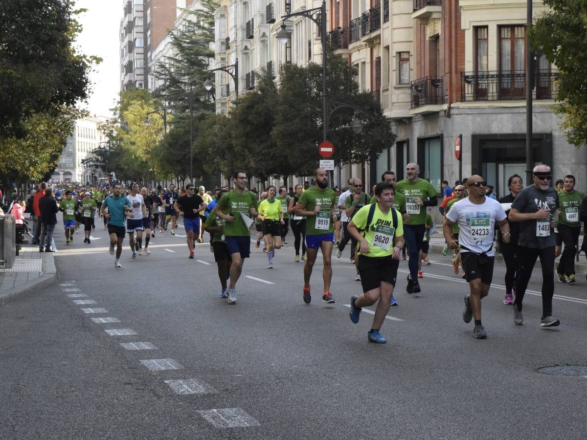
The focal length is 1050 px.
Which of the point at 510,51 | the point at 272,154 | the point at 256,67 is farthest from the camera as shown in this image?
the point at 256,67

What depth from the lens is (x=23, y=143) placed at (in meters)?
28.7

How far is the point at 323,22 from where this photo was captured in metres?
33.6

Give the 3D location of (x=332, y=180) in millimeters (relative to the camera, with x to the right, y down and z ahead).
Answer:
(1619, -1640, 43612)

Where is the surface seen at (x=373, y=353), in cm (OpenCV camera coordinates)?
(72, 121, 949)

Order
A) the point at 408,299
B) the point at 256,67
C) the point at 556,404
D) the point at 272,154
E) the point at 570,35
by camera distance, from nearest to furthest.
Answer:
the point at 556,404 → the point at 408,299 → the point at 570,35 → the point at 272,154 → the point at 256,67

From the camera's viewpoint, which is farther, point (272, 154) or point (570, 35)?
point (272, 154)

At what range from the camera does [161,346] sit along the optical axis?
33.2ft

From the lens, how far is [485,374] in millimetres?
8275

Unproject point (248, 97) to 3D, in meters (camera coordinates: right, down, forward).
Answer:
(-2.05, -5.54, 47.43)

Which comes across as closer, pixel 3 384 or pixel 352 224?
pixel 3 384

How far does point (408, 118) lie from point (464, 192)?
71.4 feet

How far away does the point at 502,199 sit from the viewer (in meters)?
16.7

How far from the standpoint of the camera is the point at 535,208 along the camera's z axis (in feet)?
37.2

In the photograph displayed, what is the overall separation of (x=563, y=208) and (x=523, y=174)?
20095mm

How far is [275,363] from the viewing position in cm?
899

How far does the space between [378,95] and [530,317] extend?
1262 inches

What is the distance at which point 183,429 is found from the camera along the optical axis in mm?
6456

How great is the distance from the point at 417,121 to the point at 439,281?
23.4 metres

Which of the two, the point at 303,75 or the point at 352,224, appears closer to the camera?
the point at 352,224

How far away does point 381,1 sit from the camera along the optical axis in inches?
1666

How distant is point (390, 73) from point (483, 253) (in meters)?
31.8

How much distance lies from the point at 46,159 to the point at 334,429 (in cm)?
2753
